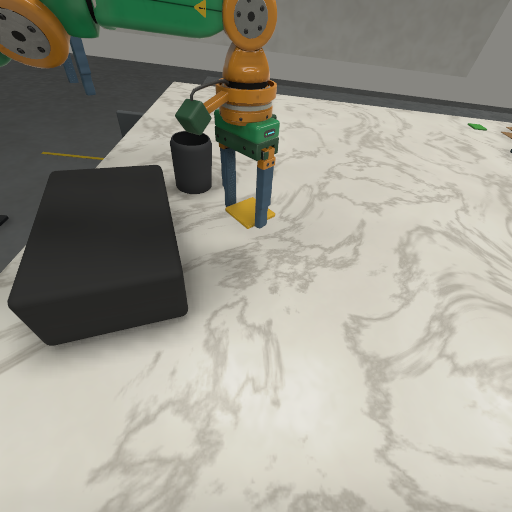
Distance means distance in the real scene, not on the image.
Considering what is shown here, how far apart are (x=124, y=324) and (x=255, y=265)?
0.226 m

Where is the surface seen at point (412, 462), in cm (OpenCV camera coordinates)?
(17.4, 22.9, 29.5)

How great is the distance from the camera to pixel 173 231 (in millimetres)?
375

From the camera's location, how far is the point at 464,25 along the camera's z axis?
6.306m

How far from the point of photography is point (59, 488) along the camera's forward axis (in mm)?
252

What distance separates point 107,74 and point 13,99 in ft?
4.835

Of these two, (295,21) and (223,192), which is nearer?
(223,192)

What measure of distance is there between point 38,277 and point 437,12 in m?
9.281

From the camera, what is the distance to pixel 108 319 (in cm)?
33.4

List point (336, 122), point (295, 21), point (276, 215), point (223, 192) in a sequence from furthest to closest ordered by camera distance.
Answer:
point (295, 21), point (336, 122), point (223, 192), point (276, 215)

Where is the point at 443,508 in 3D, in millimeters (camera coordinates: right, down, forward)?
(191, 257, 270)

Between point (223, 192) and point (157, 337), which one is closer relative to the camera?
point (157, 337)

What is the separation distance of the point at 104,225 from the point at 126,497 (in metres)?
0.305

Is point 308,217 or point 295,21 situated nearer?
point 308,217

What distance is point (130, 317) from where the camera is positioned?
0.346m

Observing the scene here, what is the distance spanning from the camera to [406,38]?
6494 millimetres

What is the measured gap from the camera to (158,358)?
1.132ft

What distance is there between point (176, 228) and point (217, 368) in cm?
28.9

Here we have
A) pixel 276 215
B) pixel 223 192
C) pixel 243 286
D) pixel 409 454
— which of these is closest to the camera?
pixel 409 454

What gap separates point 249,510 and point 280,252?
1.177 ft

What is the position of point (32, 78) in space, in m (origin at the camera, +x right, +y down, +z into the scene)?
(-2.927, -2.325, 3.479)

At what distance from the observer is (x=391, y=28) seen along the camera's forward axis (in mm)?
6365

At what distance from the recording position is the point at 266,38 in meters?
0.256
